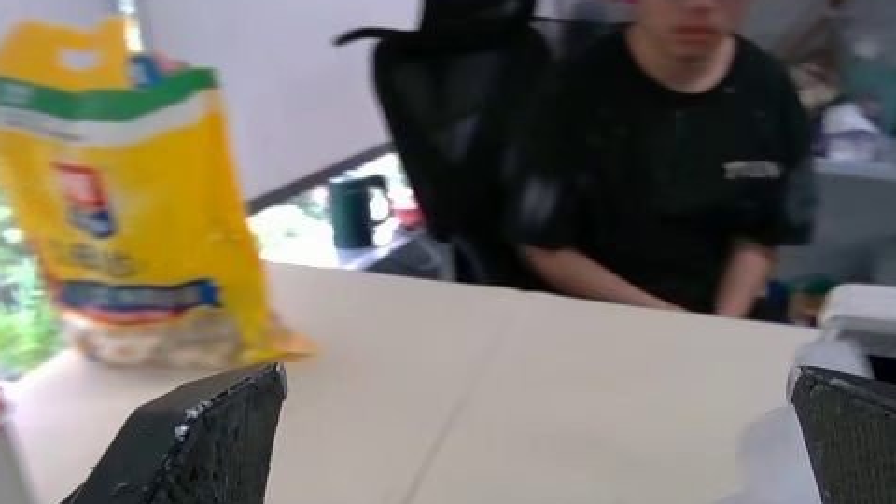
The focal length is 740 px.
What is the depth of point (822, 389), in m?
0.092
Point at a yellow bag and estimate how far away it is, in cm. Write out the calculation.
Location: (131, 195)
Edges: (69, 28), (187, 364)
Span in the image = sqrt((187 - 69)**2 + (364 - 28)**2) = 356 px
Physical span ~ 27.3 cm
Distance = focal length * physical span / span in the image = 740 * 27.3 / 356 = 56.7 cm
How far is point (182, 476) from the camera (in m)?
0.070
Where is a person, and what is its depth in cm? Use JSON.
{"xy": [682, 144], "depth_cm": 102.1}
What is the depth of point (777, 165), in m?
1.051
